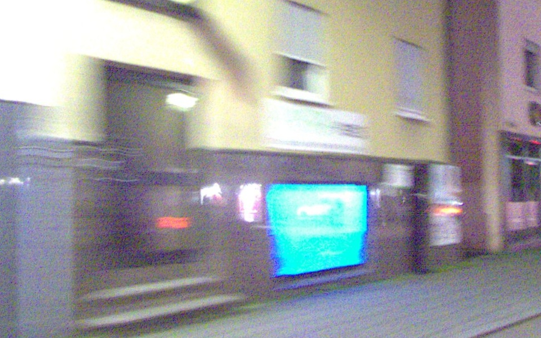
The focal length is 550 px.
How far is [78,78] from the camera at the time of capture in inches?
220

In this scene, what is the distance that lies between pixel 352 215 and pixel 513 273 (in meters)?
3.09

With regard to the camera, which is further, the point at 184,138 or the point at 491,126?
the point at 491,126

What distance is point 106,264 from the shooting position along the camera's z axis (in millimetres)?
5892

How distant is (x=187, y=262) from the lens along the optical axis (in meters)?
6.70

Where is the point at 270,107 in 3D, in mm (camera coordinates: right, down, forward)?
(-11, -836, 7779)

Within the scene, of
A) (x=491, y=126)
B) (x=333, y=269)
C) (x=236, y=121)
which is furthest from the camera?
(x=491, y=126)

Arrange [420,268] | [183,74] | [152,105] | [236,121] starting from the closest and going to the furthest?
[183,74] < [236,121] < [152,105] < [420,268]

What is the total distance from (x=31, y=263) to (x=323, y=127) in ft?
16.4

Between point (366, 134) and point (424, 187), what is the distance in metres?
2.20

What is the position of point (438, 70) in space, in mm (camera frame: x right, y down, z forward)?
(3411, -1926, 11645)

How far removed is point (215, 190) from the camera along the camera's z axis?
680 centimetres

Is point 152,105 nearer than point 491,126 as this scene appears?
Yes

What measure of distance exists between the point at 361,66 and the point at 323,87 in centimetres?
109

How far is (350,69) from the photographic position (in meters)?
9.23

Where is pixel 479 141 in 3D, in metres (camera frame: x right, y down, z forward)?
(5.69, -0.73, 15.69)

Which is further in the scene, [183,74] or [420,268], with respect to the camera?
[420,268]

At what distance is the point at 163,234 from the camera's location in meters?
7.71

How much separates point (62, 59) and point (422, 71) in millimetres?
7727

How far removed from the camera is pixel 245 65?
24.5 feet

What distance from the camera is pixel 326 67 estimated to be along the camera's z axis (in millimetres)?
8787

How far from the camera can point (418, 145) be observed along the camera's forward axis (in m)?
10.9

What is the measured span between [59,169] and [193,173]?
197 centimetres
